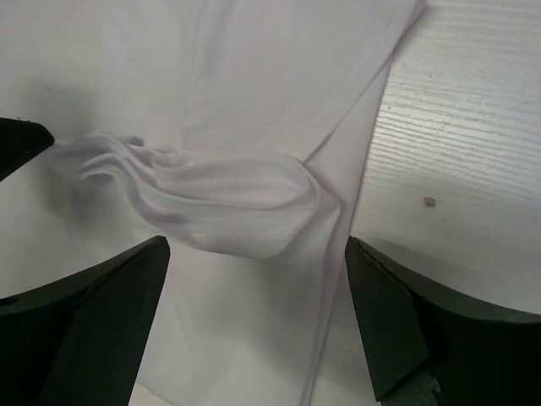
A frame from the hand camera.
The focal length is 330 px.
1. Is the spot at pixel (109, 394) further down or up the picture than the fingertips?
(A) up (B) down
B
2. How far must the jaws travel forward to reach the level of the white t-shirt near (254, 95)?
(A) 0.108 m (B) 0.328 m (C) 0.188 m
A
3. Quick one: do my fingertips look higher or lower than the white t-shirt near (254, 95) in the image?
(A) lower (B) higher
A
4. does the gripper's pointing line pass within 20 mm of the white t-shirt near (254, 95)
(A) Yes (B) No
A
